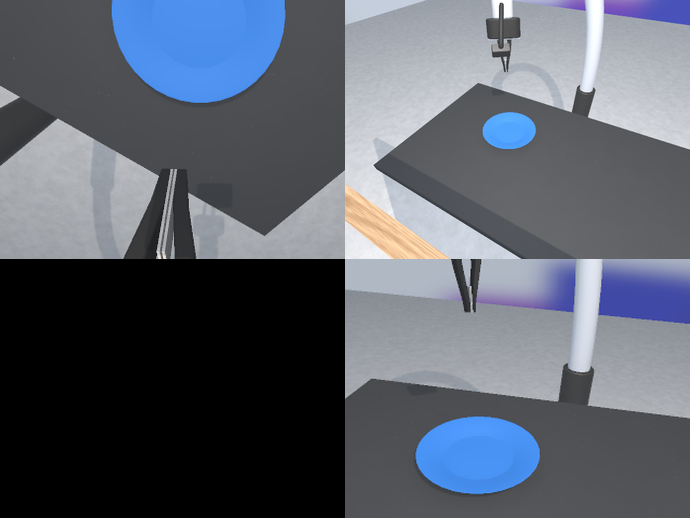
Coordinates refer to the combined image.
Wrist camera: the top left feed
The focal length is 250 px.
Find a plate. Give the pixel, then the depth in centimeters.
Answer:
[198, 11], 31.1 centimeters

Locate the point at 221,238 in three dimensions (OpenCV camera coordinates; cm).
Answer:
(30.7, 66.5, 158.5)

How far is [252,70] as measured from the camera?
325 mm

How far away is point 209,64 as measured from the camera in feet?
1.122

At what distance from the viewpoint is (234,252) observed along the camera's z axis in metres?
1.634

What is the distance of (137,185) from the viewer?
1.453 meters

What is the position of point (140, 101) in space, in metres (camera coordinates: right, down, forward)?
(-0.046, -0.043, 0.390)

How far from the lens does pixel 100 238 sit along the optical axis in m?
1.699

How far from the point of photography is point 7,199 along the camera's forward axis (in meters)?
1.616

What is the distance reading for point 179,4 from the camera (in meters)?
0.311

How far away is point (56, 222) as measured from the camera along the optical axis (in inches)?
65.62

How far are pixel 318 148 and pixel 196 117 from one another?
205mm
